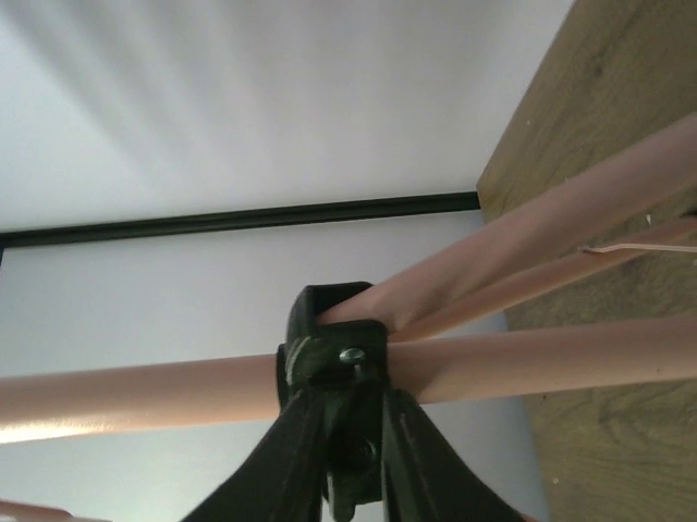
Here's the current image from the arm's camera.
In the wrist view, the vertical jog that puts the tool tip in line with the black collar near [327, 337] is 16 mm up.
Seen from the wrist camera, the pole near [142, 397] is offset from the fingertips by 57 mm left.
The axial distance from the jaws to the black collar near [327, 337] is 7 mm.
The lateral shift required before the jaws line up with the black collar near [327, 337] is 6 mm left.
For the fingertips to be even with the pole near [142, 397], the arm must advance 15 mm.
